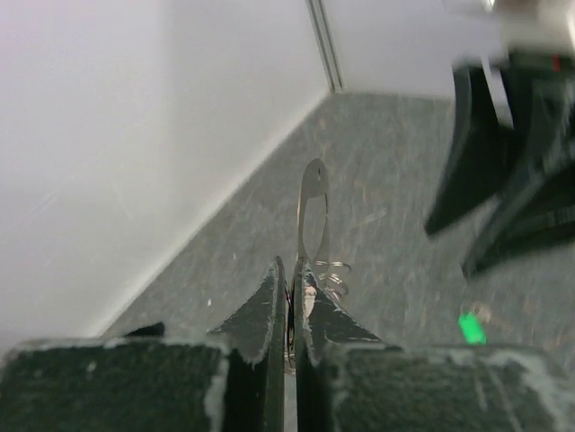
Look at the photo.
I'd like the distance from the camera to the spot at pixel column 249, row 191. about 83.8cm
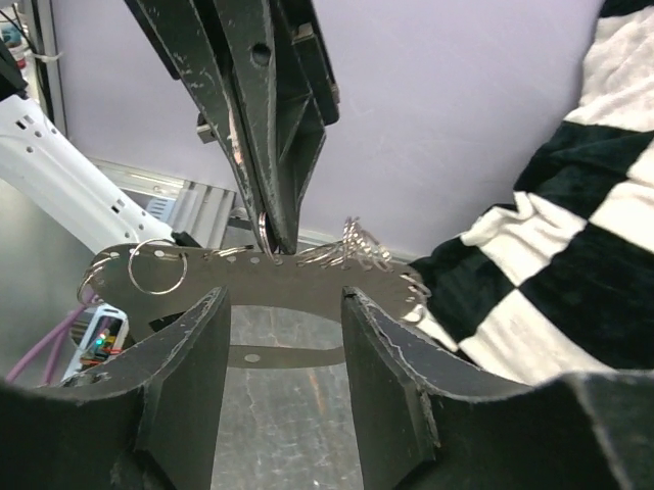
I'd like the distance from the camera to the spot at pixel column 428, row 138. about 70.1cm
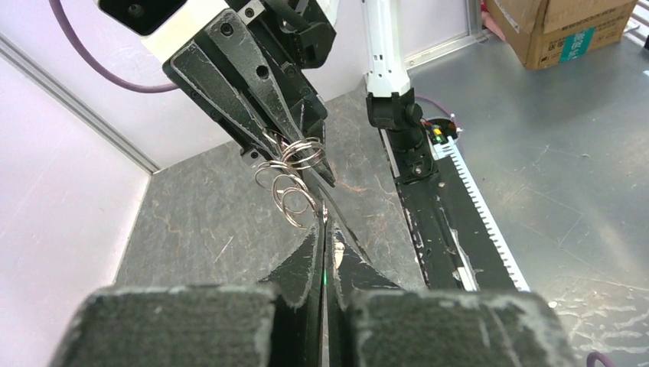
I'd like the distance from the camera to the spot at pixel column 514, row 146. about 58.8cm
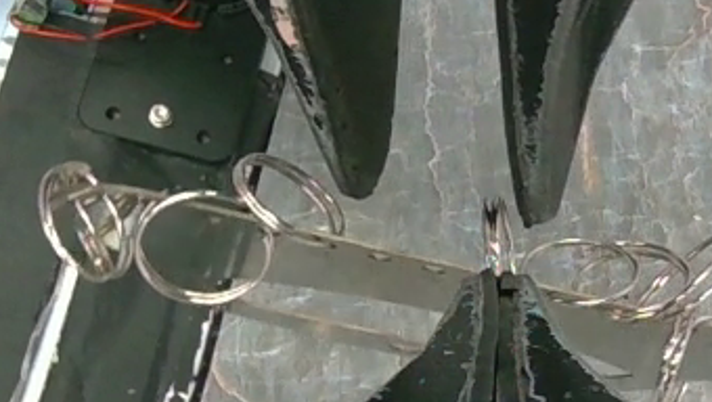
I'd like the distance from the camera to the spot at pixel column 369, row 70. about 16.6cm
